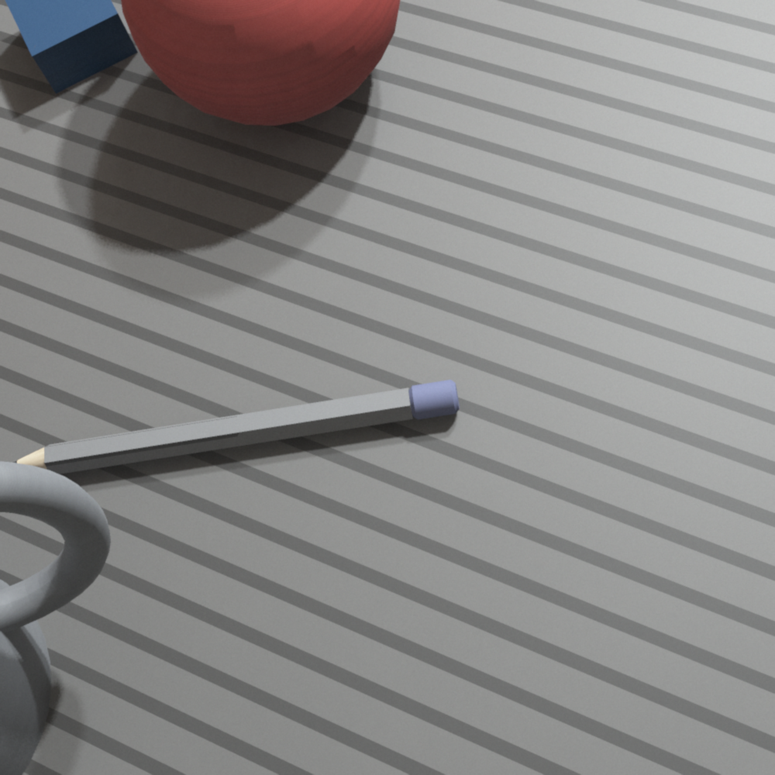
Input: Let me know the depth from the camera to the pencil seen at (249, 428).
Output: 324 millimetres.
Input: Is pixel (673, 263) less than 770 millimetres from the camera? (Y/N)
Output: Y.
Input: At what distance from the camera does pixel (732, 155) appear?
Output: 344 millimetres.
